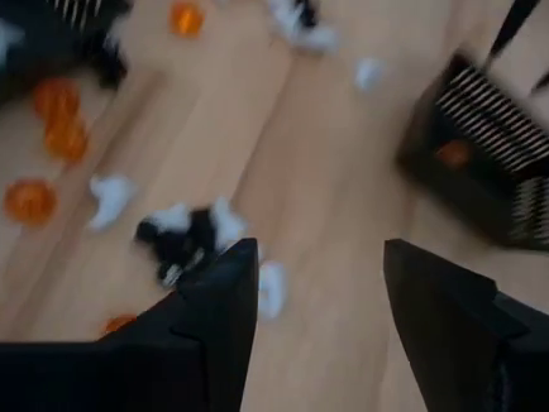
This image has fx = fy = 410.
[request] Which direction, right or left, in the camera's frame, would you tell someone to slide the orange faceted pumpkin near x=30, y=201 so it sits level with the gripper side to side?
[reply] Right.
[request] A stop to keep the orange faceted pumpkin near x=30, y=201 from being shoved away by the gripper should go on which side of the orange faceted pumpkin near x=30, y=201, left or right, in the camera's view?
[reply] Left.
